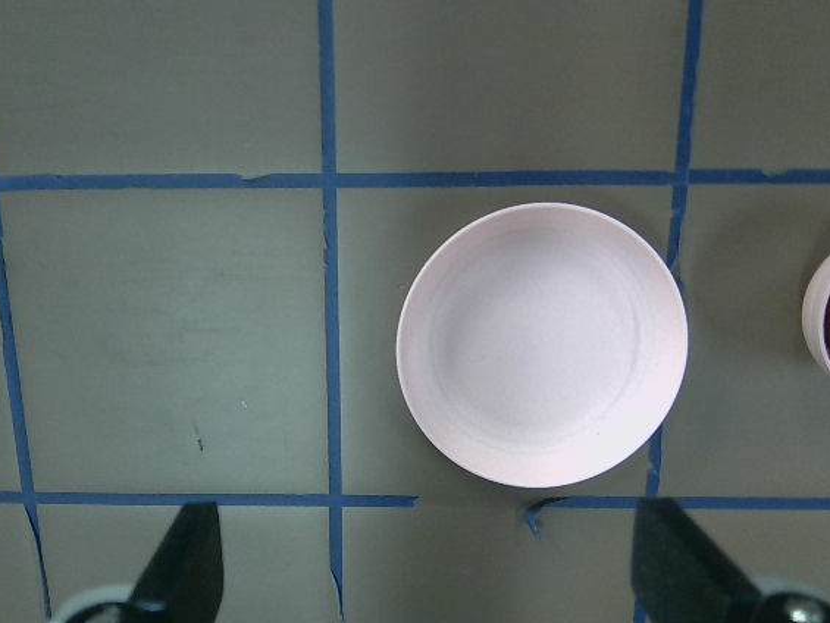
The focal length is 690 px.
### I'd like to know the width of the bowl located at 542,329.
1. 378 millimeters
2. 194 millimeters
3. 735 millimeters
2

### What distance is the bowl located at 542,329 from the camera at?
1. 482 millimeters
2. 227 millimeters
1

